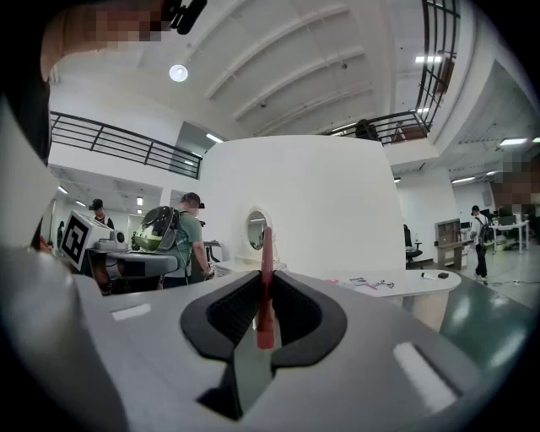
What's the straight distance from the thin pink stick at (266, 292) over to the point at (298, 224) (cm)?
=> The thin pink stick at (266, 292) and the point at (298, 224) are 141 centimetres apart.
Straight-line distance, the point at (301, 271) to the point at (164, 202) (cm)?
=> A string stretched from the point at (301, 271) to the point at (164, 202) would measure 348 centimetres.
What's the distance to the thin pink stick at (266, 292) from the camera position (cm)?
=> The distance between the lens and the thin pink stick at (266, 292) is 10 centimetres.
